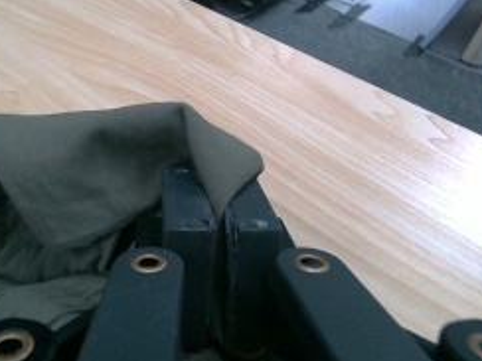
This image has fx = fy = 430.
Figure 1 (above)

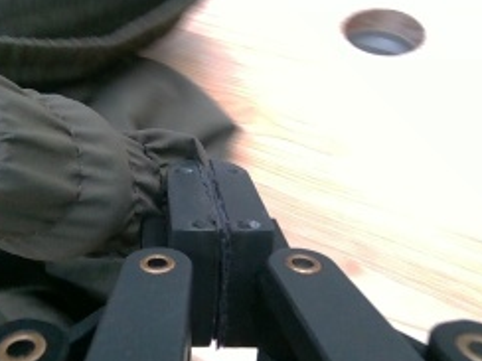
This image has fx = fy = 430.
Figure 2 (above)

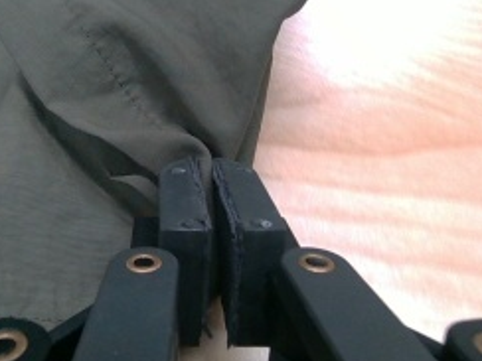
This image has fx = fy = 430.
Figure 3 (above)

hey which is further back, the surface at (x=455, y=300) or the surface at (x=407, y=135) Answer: the surface at (x=407, y=135)
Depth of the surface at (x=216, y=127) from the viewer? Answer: approx. 9.8 cm
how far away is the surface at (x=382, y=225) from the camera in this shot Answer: approx. 12.6 cm
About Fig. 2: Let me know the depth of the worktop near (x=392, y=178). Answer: approx. 21.7 cm
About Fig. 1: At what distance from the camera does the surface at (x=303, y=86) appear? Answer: approx. 33.5 cm
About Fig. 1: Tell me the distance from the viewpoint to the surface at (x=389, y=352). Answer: approx. 5.6 cm
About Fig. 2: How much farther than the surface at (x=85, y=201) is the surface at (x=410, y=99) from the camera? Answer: approx. 15.4 cm
